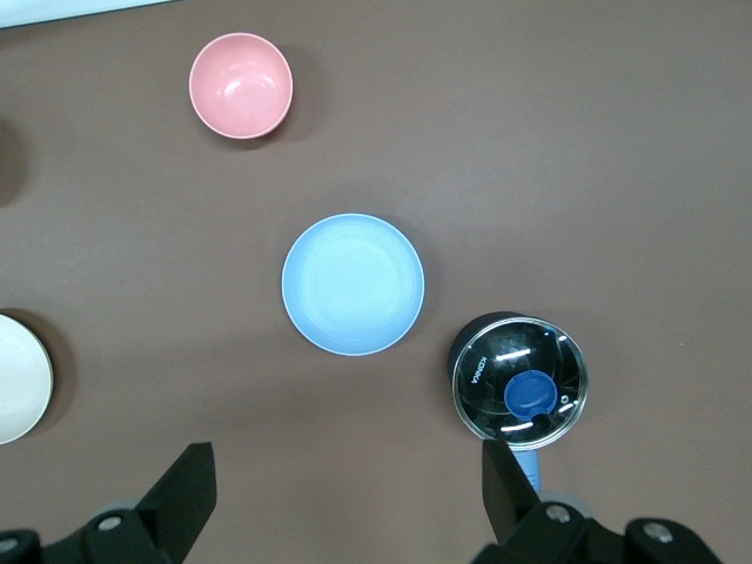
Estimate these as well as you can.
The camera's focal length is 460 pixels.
Q: Teleop here, how wide is the blue plate so I can set the jaws in cm? Roughly is fine. Number only.
A: 20
Q: Please report the distance between the lens and the blue plate. In cm, please. Roughly is fine. Number only.
A: 65
